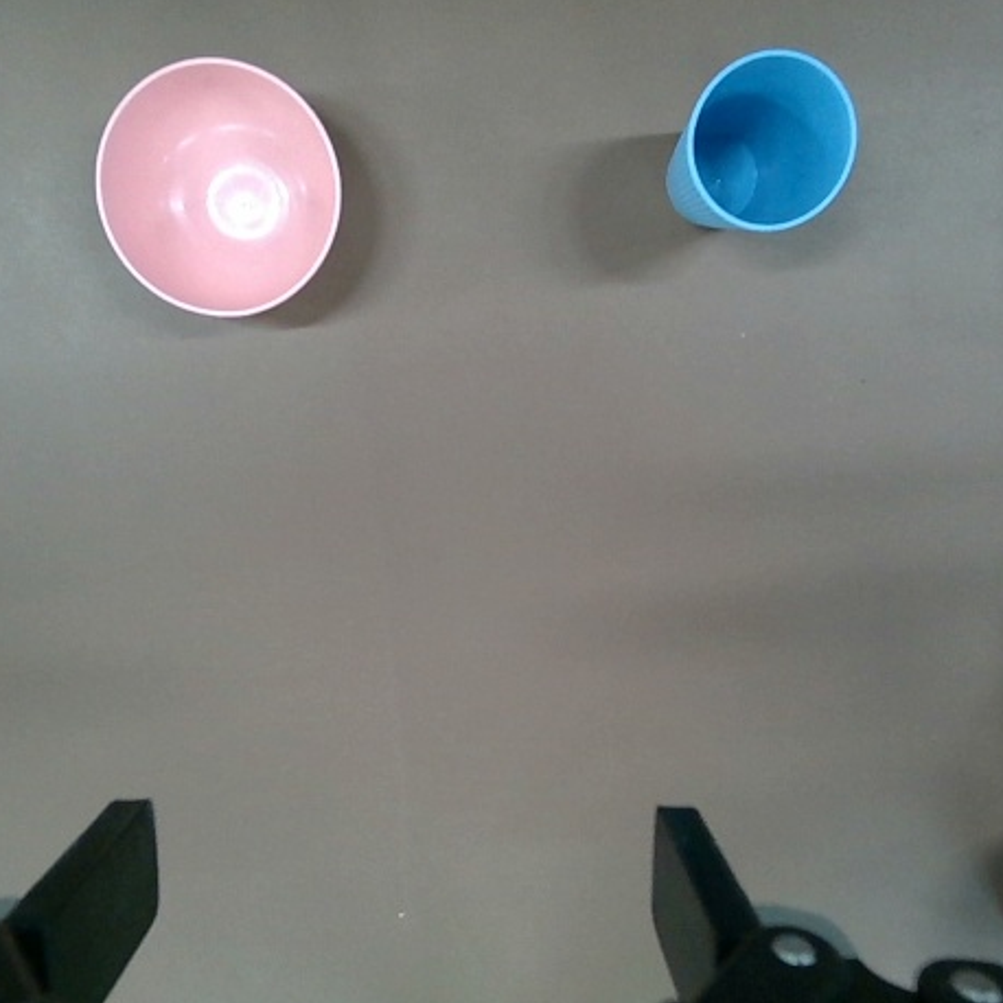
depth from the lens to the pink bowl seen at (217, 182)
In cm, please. Looks like 50.3 centimetres.
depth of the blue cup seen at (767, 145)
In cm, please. Looks like 49.0 centimetres.
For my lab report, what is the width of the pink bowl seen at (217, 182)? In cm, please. About 13.5 centimetres, judging by the image.
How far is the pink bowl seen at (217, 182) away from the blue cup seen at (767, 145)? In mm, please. 324 millimetres
